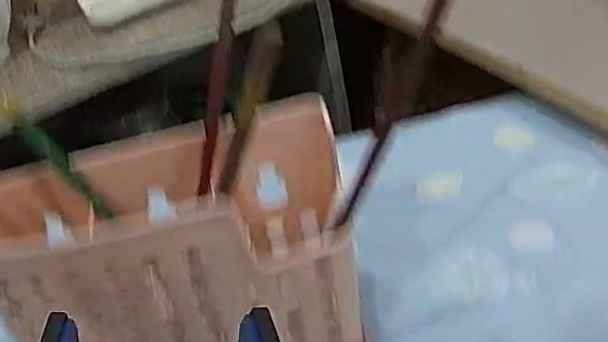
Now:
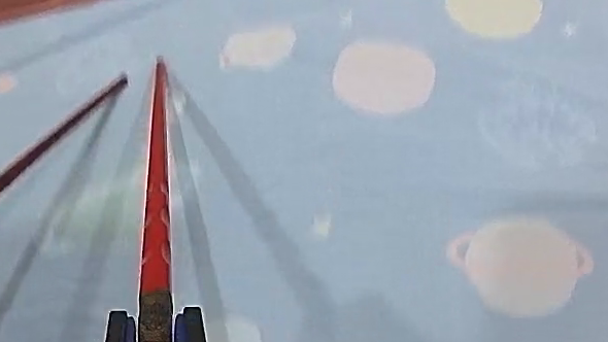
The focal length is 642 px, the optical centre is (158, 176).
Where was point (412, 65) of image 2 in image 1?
out of view
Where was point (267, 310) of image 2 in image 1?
out of view
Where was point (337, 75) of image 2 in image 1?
out of view
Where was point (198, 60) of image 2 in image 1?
out of view
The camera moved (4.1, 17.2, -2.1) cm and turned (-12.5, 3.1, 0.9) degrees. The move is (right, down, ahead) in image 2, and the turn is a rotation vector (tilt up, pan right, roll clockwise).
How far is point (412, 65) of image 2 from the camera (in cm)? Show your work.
Match in image 1: out of view, so can't triangulate
Depth ≈ 27.2 cm
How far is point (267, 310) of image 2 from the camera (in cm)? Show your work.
Match in image 1: out of view, so can't triangulate
Depth ≈ 21.2 cm
